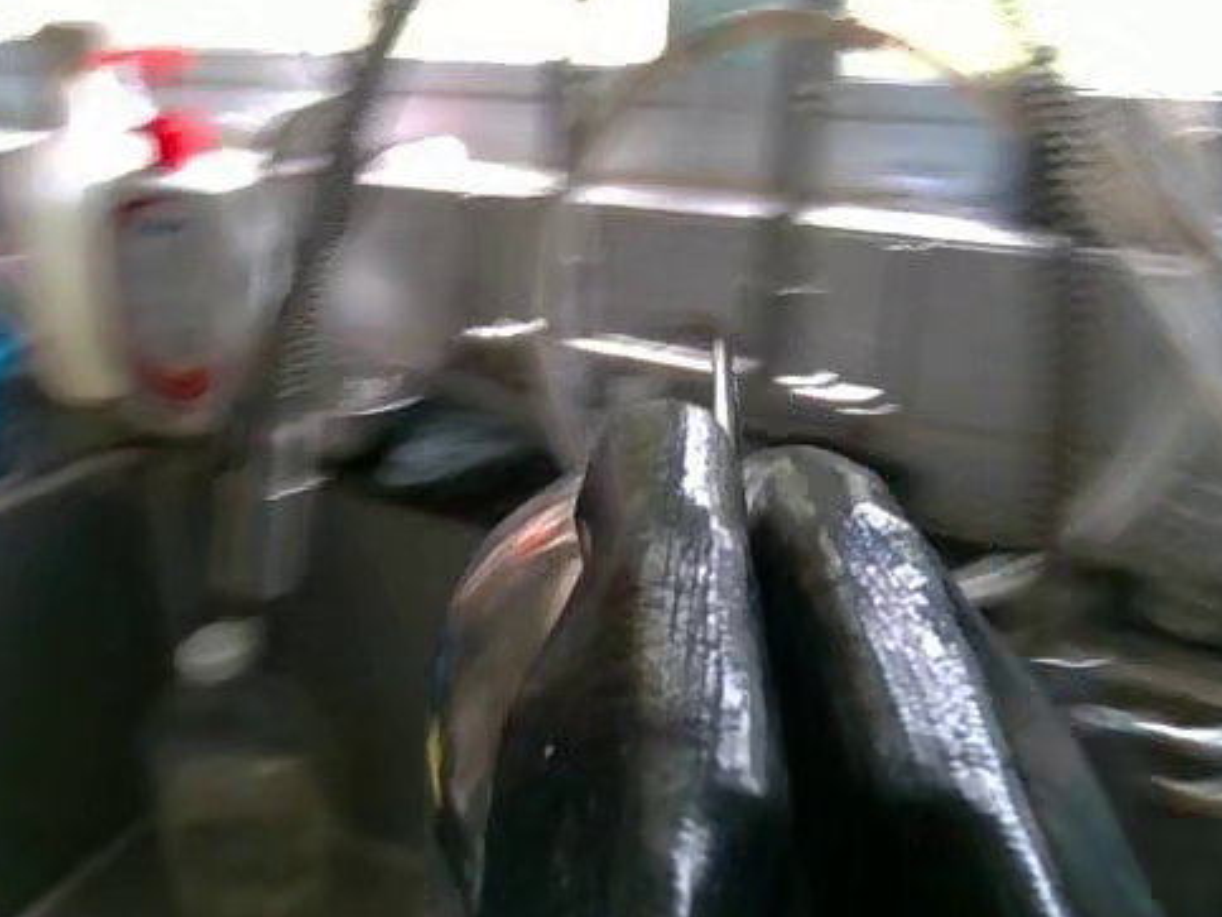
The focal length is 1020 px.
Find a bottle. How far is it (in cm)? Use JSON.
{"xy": [246, 822], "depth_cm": 49.5}
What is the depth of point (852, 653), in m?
0.063
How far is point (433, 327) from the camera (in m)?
0.499
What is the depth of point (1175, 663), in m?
0.358
